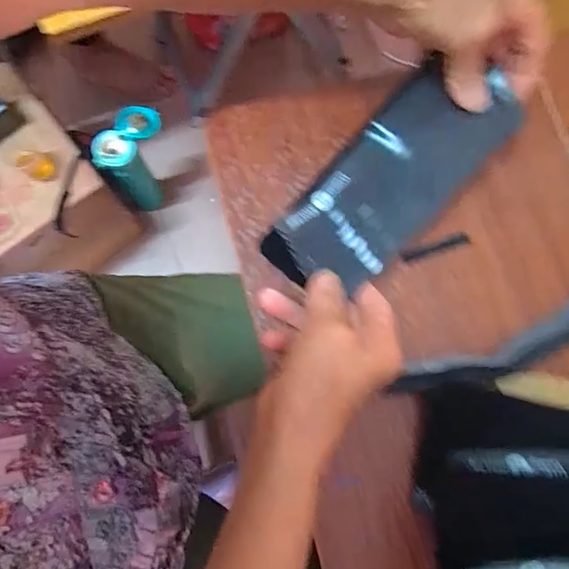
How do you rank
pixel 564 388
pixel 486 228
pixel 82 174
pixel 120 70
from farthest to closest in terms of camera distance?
pixel 120 70 → pixel 82 174 → pixel 486 228 → pixel 564 388

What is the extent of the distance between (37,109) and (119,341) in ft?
1.70

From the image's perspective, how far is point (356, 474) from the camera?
29.1cm

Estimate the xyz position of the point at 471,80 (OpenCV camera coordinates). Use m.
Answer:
(0.125, -0.137, 0.281)

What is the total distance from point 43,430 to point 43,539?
0.05 m

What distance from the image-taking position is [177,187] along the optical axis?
913 millimetres

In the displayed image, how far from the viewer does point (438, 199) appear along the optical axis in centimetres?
31.9

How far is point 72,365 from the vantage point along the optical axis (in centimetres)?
27.2

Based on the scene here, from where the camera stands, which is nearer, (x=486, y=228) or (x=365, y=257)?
(x=365, y=257)

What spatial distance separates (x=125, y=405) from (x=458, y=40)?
0.33m

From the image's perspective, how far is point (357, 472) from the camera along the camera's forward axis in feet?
0.96

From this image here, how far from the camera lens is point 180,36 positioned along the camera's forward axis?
857mm

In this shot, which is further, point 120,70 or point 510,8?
point 120,70

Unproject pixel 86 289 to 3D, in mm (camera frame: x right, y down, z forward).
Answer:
(-191, 5, 400)

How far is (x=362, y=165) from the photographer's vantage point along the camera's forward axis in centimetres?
29.9

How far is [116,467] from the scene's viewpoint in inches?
10.76

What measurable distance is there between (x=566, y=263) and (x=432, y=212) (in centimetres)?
12.1

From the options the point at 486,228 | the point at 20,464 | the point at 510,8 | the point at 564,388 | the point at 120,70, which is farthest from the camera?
the point at 120,70

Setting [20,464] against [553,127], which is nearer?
[20,464]

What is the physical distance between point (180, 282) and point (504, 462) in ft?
1.02

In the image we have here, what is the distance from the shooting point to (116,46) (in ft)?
2.81

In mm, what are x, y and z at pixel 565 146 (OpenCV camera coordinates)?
(222, -109, 331)

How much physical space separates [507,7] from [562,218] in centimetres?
17.1
